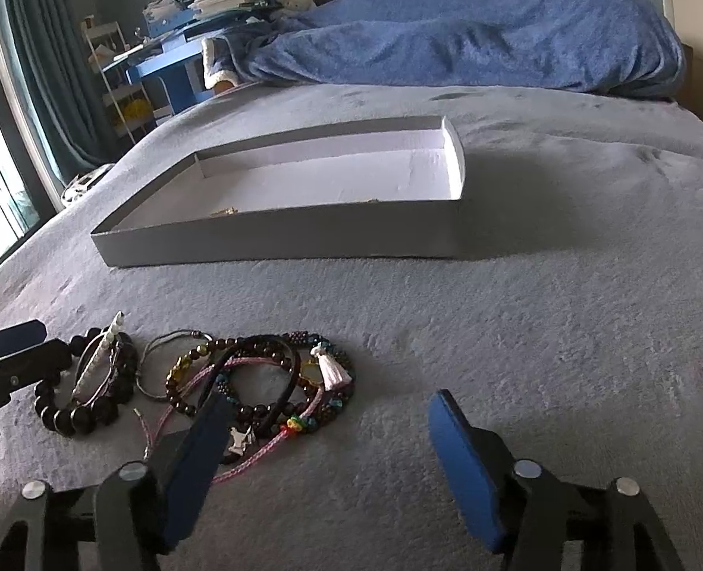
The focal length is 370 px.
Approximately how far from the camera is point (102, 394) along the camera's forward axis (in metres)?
0.155

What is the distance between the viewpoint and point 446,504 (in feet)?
0.334

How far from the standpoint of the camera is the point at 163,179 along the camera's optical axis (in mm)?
348

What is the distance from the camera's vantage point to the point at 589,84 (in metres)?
0.626

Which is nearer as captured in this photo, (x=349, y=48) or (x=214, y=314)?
(x=214, y=314)

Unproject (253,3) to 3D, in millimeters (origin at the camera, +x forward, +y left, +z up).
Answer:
(1081, 354, 1116)

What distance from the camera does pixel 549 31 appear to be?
2.152 ft

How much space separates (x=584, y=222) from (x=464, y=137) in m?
0.215

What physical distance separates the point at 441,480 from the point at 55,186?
7.455 ft

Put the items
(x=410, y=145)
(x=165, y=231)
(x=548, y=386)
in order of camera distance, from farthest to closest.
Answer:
(x=410, y=145), (x=165, y=231), (x=548, y=386)

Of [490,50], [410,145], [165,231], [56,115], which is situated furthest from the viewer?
[56,115]

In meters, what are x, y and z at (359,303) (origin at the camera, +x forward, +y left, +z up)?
(0.190, -0.004, -0.009)

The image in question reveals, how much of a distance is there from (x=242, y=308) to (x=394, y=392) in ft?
0.335

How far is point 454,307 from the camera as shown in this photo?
0.578 ft

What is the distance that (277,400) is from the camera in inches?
5.81

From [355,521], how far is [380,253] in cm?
14.8

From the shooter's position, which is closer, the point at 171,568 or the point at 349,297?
the point at 171,568

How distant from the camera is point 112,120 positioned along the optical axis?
1695 millimetres

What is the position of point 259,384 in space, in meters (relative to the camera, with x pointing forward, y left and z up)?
(0.155, 0.041, -0.044)

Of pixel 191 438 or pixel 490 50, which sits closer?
pixel 191 438

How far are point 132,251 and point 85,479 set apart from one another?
7.30 inches

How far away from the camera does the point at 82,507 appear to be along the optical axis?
53mm

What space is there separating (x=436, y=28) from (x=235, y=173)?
0.754m
